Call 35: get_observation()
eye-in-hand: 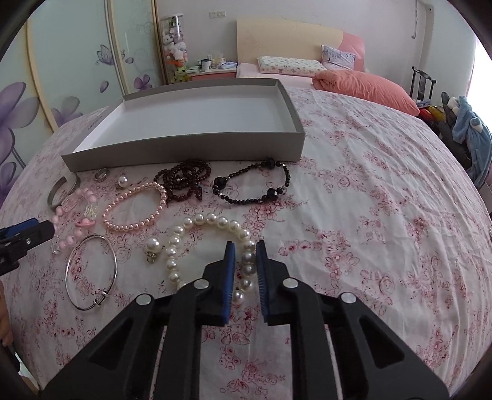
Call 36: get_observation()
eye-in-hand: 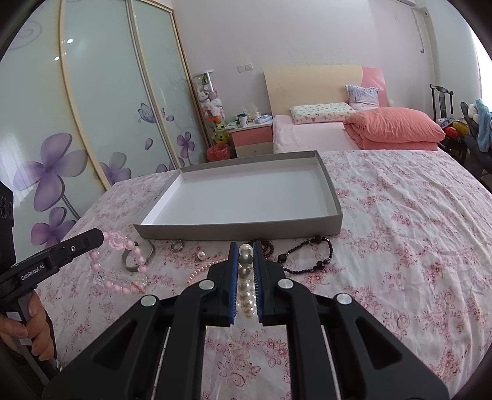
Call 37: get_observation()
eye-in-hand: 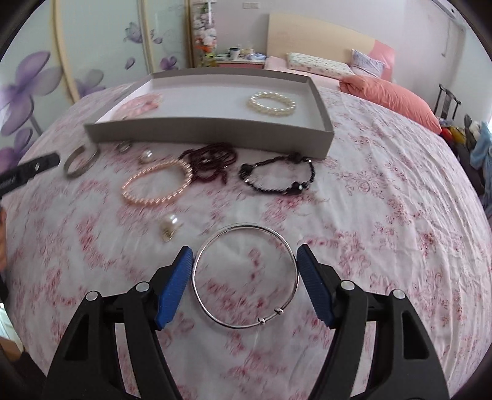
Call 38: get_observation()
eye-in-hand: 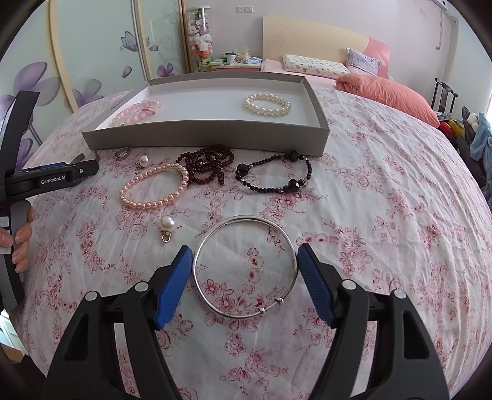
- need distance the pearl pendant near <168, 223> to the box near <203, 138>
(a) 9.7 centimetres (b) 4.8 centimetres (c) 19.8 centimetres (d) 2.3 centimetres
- (a) 9.7 centimetres
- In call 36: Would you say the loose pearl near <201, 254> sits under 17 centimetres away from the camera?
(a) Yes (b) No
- (b) No
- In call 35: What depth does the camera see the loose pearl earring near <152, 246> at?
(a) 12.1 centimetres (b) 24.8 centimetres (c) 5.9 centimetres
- (a) 12.1 centimetres
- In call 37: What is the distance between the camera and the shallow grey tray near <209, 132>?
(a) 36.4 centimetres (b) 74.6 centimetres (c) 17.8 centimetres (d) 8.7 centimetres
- (c) 17.8 centimetres
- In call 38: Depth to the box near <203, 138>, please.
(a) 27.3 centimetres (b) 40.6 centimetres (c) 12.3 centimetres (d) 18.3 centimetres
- (d) 18.3 centimetres
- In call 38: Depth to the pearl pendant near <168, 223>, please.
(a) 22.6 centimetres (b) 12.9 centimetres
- (b) 12.9 centimetres
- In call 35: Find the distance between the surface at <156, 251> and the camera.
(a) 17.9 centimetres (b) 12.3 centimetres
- (b) 12.3 centimetres
